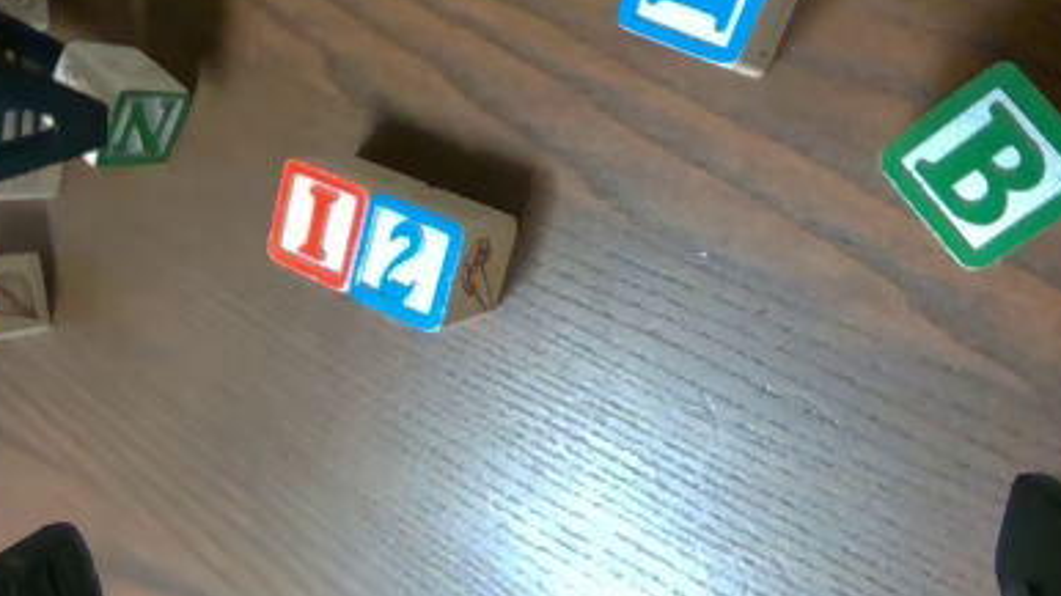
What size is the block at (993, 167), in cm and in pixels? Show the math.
Real span ≈ 3.0 cm
Opposite edges: (944, 104), (1043, 232)
Span in pixels = √((1043 - 944)² + (232 - 104)²) = 162 px
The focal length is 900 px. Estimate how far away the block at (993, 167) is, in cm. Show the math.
Distance from the camera = focal length · real span / span in pixels = 900 · 3.0 / 162 = 16.7 cm
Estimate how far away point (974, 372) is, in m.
0.200
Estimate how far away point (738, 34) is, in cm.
18.7
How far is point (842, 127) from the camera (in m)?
0.208
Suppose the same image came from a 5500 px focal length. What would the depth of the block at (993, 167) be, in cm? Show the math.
Distance from the camera = focal length · real span / span in pixels = 5500 · 3.0 / 162 = 101.9 cm
